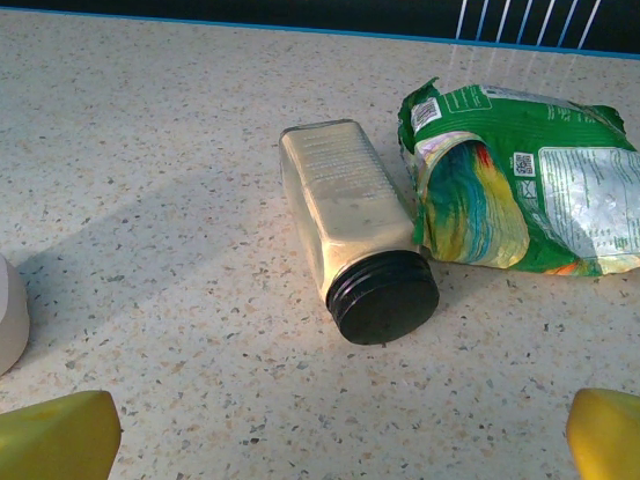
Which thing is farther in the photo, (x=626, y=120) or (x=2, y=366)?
(x=626, y=120)

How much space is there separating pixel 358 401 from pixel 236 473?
0.164ft

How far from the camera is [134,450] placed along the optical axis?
161 millimetres

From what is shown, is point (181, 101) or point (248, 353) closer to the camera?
point (248, 353)

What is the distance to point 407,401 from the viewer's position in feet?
0.564

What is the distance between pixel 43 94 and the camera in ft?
1.076

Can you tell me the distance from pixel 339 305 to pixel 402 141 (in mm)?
102

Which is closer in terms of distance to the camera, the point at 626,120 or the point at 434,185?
the point at 434,185

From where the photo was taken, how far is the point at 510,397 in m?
0.172

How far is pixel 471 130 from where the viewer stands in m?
0.212

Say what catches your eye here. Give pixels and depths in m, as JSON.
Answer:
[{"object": "black-capped bottle", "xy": [354, 228], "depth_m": 0.175}, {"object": "torn green packet", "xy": [542, 196], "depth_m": 0.217}]

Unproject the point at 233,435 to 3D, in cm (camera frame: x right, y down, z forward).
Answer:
(-3.2, 7.1, 16.4)

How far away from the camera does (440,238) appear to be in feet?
0.590

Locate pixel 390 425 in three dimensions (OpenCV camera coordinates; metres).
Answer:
(0.026, 0.069, 0.166)

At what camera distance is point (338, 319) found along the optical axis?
16.8 centimetres

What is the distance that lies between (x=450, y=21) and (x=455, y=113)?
0.804 feet

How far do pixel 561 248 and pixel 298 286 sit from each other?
4.76 inches

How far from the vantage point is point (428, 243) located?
0.578 ft
